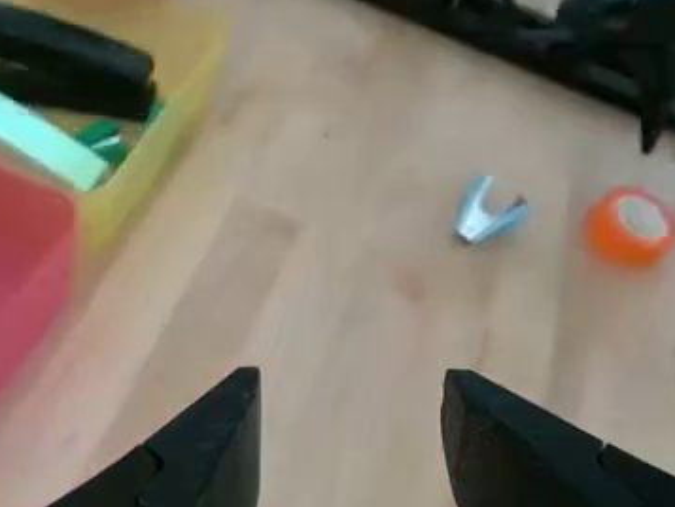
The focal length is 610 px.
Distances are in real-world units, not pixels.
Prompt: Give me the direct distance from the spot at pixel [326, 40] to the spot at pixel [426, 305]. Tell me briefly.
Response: Somewhere around 272 millimeters.

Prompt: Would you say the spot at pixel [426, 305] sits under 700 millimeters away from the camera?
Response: Yes.

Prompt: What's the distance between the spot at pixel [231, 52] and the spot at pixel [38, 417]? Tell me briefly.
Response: That's roughly 332 millimeters.

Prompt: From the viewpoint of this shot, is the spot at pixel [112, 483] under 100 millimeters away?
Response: Yes.

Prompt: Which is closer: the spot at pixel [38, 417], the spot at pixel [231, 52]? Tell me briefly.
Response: Looks like the spot at pixel [38, 417].

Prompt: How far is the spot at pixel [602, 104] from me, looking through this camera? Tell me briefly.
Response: Depth: 605 millimeters.

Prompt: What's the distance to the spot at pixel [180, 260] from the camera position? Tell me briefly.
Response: Estimated at 378 millimeters.

